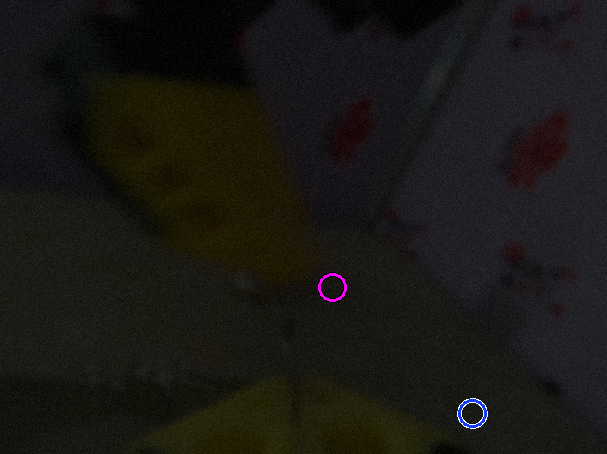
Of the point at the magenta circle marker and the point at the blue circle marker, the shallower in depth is the point at the blue circle marker.
